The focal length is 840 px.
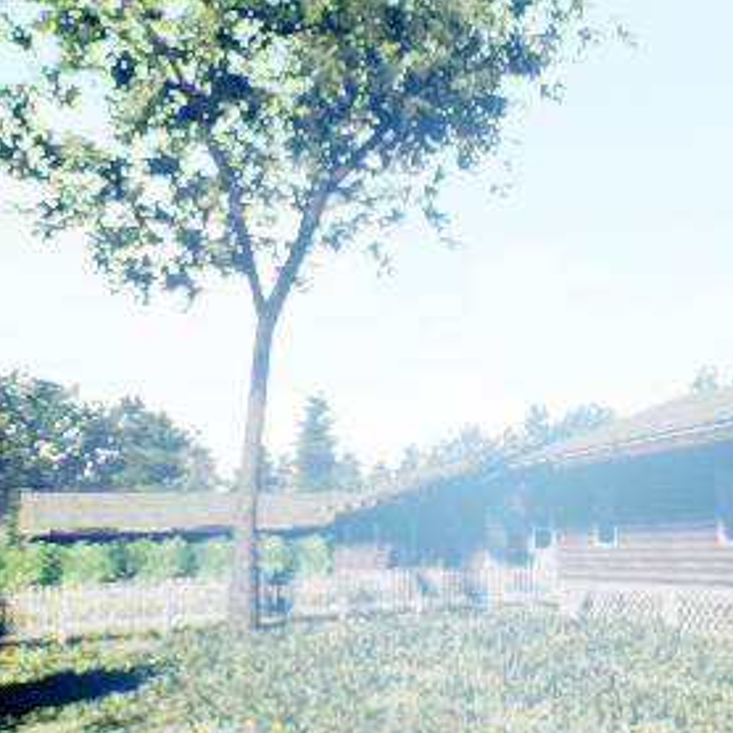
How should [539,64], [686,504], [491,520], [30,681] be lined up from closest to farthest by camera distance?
[30,681] → [686,504] → [539,64] → [491,520]

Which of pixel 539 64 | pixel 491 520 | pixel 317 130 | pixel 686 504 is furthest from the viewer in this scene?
pixel 491 520

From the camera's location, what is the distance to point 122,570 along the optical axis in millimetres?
48838

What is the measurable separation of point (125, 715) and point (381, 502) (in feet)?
94.1

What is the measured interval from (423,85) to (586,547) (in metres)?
14.5

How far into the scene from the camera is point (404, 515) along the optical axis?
40512mm

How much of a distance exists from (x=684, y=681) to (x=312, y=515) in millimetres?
45204

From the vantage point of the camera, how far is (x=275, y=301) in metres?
25.3

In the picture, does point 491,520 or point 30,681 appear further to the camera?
point 491,520

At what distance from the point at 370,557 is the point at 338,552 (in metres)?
5.66

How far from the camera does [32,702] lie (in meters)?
13.6

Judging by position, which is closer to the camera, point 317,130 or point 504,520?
point 317,130

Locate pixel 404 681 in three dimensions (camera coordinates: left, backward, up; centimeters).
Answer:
(-71, -1372, -511)

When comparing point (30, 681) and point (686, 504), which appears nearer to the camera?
point (30, 681)

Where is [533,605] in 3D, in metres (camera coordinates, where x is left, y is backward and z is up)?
(-5.84, -28.19, -8.22)

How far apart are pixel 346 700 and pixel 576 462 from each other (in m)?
12.6

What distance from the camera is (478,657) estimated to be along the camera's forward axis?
15.5 meters

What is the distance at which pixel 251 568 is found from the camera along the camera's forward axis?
78.2 feet

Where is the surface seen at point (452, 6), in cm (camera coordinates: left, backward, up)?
(-218, -2025, 854)

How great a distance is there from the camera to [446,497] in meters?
36.0

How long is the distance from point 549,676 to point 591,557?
32.0 ft

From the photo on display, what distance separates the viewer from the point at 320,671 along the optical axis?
579 inches

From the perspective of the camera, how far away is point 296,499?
195 ft
